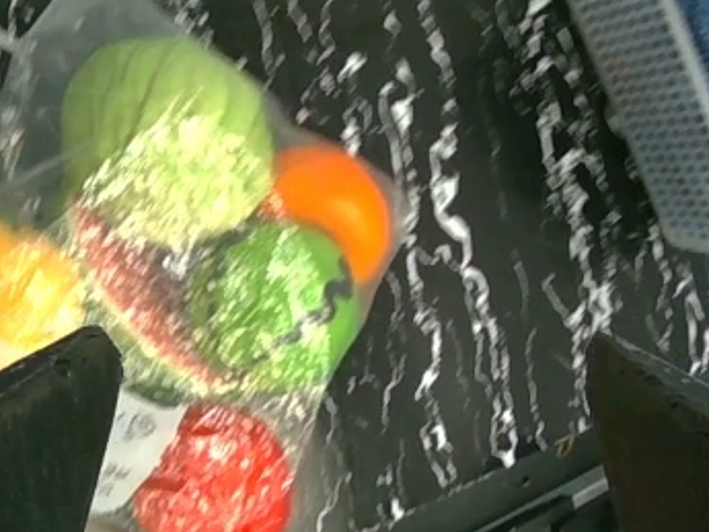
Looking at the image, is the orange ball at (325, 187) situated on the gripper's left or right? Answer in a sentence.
In this image, the orange ball at (325, 187) sits on the gripper's left.
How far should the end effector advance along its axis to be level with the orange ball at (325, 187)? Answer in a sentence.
The remaining forward travel before the fingers are even with the orange ball at (325, 187) is 19.9 centimetres.
